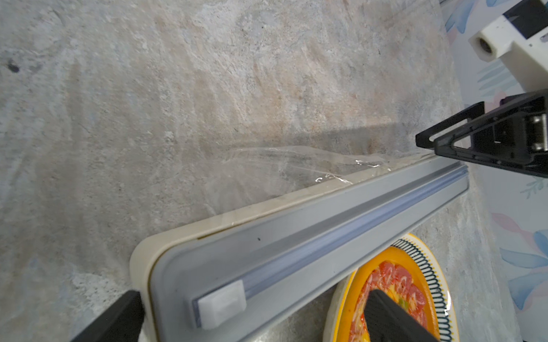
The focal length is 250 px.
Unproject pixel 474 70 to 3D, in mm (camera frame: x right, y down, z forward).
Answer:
(443, -211, 573)

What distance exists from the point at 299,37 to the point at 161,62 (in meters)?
0.152

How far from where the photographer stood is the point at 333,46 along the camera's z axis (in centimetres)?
29.0

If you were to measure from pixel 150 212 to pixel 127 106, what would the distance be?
2.53 inches

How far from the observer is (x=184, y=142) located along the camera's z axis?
166 mm

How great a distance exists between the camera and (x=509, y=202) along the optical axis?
55.7cm

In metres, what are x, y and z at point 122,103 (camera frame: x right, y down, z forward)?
(-0.095, -0.040, 0.145)

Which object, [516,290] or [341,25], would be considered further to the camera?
[516,290]

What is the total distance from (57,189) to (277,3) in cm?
23.8

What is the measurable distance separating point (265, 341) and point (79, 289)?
127 mm

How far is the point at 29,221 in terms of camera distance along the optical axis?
0.371 feet

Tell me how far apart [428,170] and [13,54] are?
0.314 meters

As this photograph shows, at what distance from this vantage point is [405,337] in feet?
0.247

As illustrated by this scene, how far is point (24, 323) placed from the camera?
0.108m

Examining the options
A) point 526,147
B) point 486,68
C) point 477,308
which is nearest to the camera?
point 526,147

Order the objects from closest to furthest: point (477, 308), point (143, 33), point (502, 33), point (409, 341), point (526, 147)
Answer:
point (409, 341) < point (143, 33) < point (526, 147) < point (502, 33) < point (477, 308)

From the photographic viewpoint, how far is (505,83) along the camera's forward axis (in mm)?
540

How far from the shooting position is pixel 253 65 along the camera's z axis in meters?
0.212

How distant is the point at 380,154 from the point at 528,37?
0.517 feet

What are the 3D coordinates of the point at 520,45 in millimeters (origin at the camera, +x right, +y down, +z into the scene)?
(221, -108, 235)

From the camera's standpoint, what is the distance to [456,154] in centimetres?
24.8

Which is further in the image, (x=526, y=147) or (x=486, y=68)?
(x=486, y=68)

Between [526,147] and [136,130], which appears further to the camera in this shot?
[526,147]
